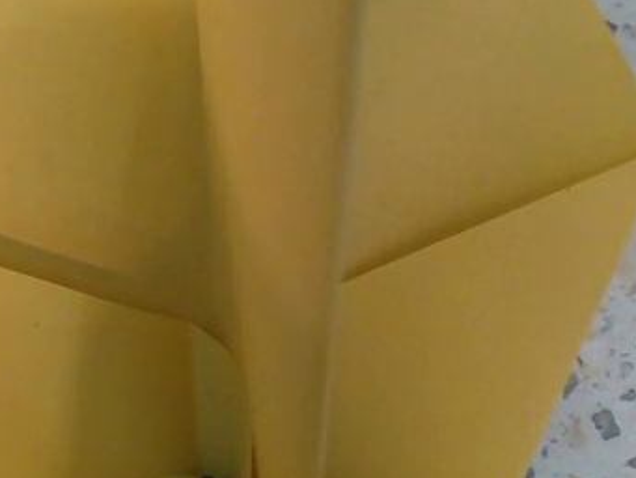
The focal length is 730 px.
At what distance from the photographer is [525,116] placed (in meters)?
0.095

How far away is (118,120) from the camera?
0.274 feet

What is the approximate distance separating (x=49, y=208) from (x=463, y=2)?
0.182 ft

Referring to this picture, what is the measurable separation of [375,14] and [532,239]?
3.5 centimetres

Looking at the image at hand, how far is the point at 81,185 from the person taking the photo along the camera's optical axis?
8.3cm

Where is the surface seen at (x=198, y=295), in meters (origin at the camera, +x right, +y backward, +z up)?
(-0.015, -0.088, -0.007)

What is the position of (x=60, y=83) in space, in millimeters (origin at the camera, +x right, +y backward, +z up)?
(-30, -81, 18)

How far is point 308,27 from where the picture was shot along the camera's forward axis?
0.282 ft

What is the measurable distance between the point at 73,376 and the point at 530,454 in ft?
0.201

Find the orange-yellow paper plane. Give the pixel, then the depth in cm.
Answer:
[92,99], 8.3 cm

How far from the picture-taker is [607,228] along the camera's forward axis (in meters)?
0.100

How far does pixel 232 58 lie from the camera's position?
0.084m

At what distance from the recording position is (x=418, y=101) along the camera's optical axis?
3.58 inches

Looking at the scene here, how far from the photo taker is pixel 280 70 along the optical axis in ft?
0.281
